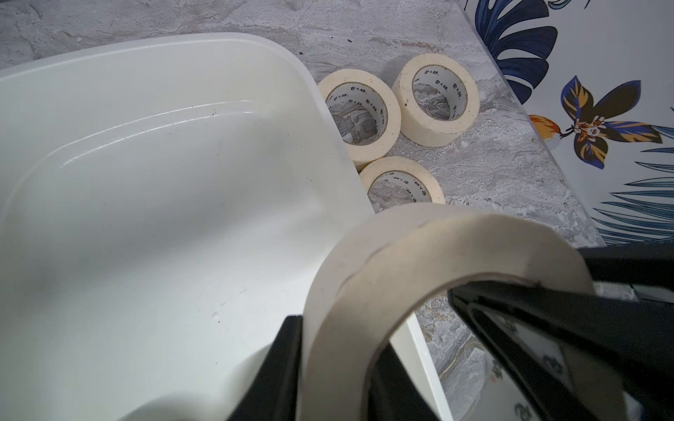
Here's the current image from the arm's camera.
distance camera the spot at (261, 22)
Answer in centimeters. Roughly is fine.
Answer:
Approximately 33 centimeters
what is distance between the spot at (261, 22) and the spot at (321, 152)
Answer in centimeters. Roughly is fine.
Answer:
Approximately 22 centimeters
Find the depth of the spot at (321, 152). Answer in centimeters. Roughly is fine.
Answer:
Approximately 25 centimeters
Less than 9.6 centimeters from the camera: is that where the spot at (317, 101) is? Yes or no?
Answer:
No
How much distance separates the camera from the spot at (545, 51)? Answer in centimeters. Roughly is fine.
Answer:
Approximately 38 centimeters
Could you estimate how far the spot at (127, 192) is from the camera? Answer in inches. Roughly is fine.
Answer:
Approximately 10 inches
